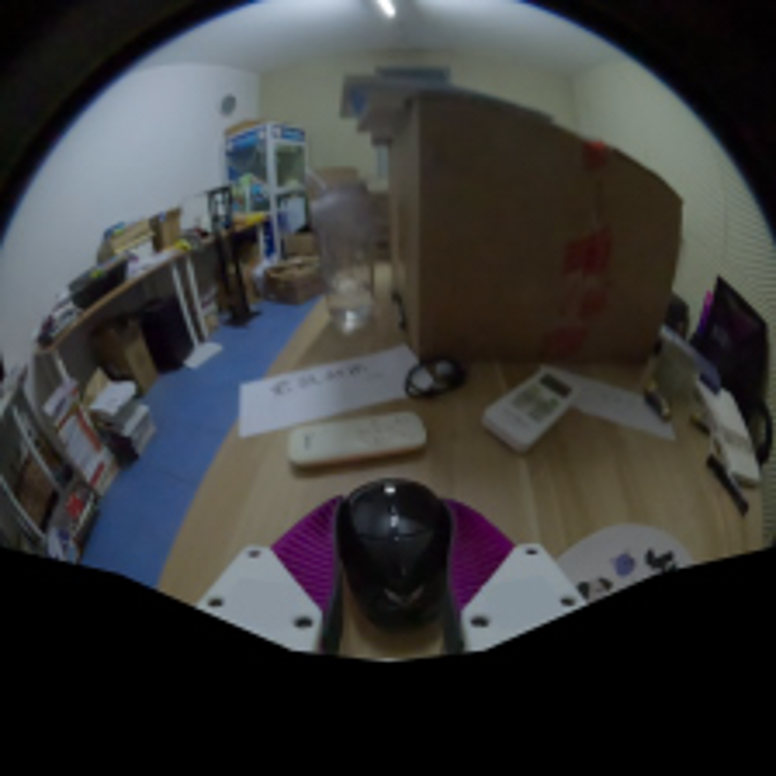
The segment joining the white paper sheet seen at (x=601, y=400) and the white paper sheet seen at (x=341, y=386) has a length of 0.32 metres.
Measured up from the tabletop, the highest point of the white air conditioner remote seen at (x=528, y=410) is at 0.02 metres.
